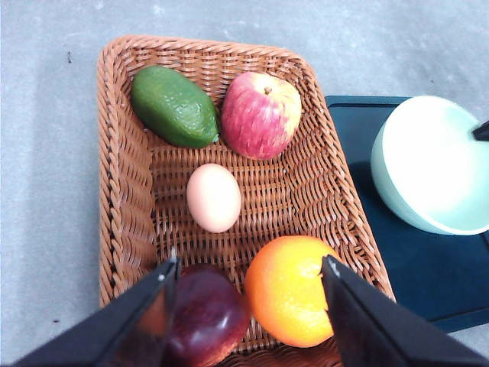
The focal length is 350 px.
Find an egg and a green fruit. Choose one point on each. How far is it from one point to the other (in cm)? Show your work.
Egg: at (212, 189), depth ≈ 27.3 cm
Green fruit: at (170, 105), depth ≈ 28.5 cm
Offset across the image ≈ 7.7 cm
Depth offset = 28.5 − 27.3 = 1.2 cm
Straight-line distance = √(offset across the image² + depth offset²) = √(7.7² + 1.2²) = 7.8 cm
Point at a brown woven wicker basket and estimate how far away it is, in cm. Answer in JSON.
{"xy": [299, 191], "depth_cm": 32.8}
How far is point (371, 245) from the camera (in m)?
0.274
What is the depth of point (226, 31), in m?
0.433
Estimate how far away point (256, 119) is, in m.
0.286
